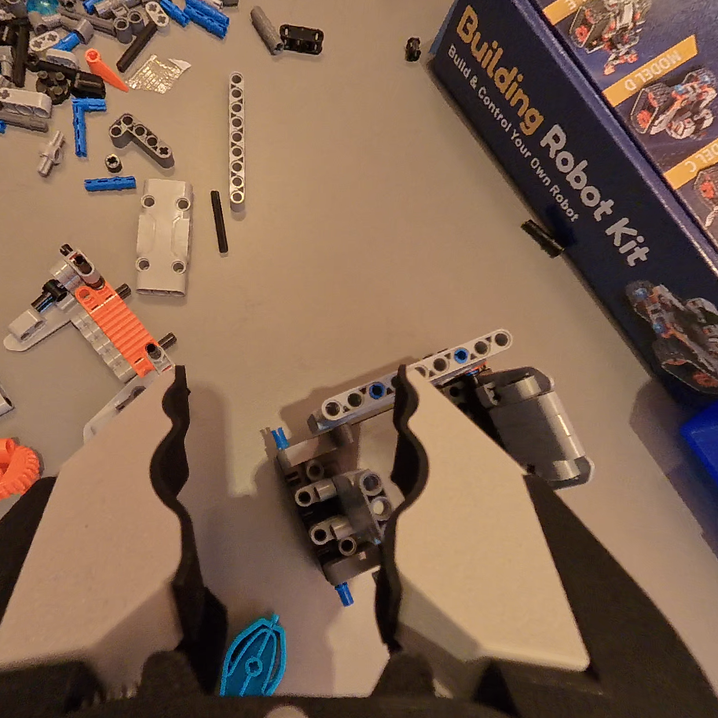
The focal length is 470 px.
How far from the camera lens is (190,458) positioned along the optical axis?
0.672 feet

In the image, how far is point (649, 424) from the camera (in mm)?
260

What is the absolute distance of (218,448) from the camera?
20.9cm

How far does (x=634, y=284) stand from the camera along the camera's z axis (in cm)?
24.8

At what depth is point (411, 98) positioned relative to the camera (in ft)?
0.915

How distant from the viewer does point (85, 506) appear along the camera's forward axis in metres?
0.073

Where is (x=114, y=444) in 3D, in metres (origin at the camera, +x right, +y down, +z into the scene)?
(-0.051, 0.018, 0.089)

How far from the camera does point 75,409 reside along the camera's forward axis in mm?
198

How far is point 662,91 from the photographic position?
0.755 feet

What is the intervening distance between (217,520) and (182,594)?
0.480 ft

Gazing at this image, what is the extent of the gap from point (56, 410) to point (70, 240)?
0.084 m

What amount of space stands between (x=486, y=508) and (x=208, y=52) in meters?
0.275

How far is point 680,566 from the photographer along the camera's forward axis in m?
0.244

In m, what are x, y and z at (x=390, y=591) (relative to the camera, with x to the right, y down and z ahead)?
(0.005, 0.038, 0.072)

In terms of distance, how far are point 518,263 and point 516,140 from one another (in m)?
0.059

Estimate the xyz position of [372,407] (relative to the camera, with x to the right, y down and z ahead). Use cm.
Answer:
(0.3, 2.1, 18.6)
